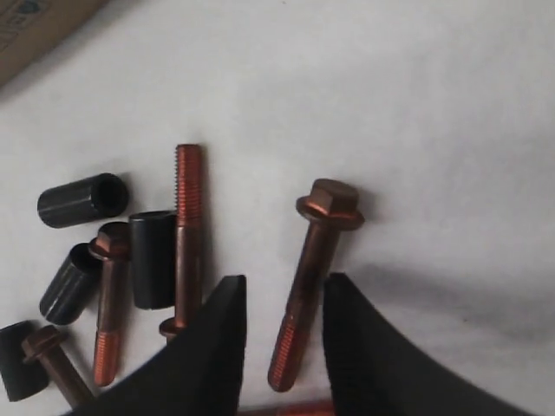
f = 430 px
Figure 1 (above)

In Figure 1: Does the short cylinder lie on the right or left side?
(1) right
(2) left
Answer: (2) left
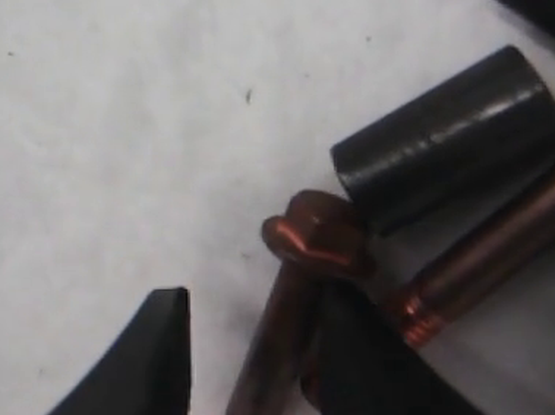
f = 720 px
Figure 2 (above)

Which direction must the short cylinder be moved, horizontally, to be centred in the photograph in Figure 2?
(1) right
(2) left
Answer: (2) left
